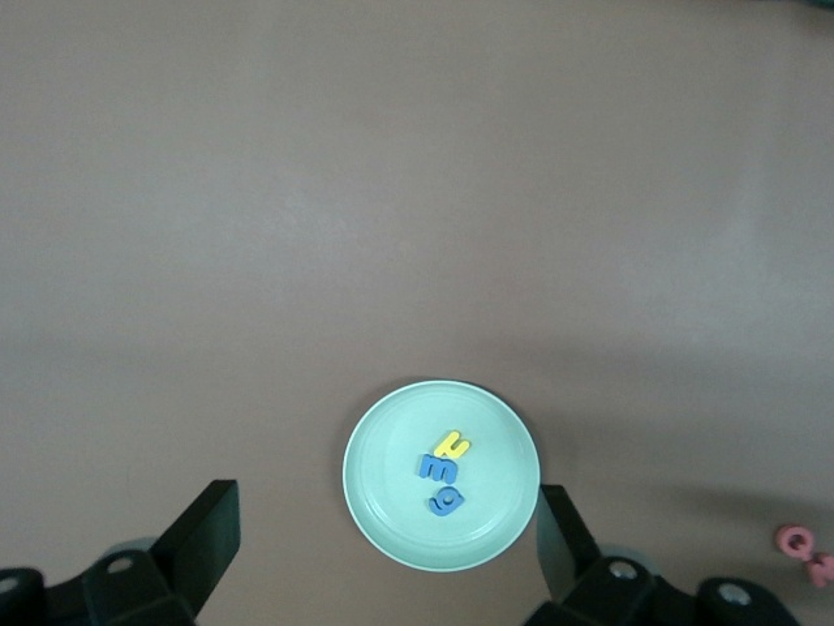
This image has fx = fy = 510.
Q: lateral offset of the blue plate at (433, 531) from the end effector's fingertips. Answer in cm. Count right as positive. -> 2.3
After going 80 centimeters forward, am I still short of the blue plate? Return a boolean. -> false
